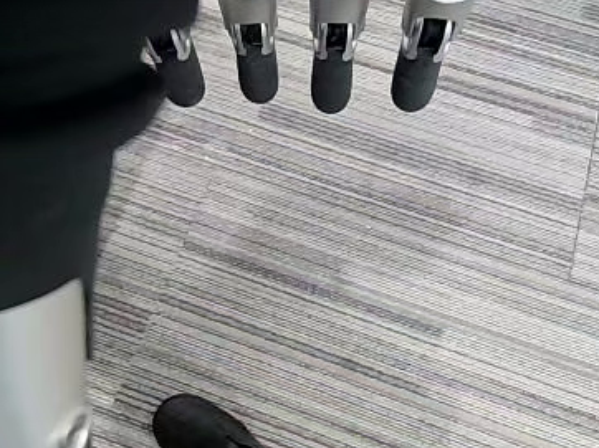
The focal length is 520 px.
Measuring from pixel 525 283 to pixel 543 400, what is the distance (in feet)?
0.42

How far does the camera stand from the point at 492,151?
66.3 centimetres

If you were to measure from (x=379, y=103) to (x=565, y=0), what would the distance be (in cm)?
31.3

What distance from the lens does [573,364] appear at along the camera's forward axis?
0.58 meters

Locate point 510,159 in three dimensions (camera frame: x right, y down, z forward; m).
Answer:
(0.266, -0.081, 0.660)

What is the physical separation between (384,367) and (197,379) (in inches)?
8.12

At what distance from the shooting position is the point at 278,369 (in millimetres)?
577

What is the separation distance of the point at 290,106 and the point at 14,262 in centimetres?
63.7

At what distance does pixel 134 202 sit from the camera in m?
0.64

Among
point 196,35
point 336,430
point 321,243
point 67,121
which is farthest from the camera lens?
point 196,35

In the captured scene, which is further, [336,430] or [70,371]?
[336,430]

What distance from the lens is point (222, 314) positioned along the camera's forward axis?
596 mm

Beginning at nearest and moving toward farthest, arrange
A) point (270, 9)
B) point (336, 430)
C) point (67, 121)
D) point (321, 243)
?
point (67, 121), point (270, 9), point (336, 430), point (321, 243)

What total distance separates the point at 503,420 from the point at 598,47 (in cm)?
51.0

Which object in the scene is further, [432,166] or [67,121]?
[432,166]

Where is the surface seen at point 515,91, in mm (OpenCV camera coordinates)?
(285, -174, 692)

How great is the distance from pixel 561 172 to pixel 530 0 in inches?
10.37

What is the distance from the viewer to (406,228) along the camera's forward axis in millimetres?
630

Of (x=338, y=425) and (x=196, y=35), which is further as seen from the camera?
(x=196, y=35)

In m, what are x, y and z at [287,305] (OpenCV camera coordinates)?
(-0.014, 0.093, 0.600)

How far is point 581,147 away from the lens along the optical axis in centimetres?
66.6

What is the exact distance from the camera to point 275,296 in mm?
603

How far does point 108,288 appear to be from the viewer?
60.6 cm
